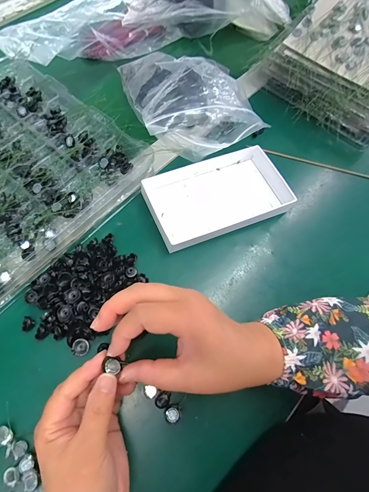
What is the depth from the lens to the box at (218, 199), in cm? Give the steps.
Edges: (152, 218), (279, 172)
Real size across the line of sight ≈ 17.9 cm
Apparent size = √((279 − 152)² + (218 − 172)²) = 135 px
Focal length ≈ 280 px
Depth = focal length × real size / apparent size = 280 × 17.9 / 135 = 37.1 cm
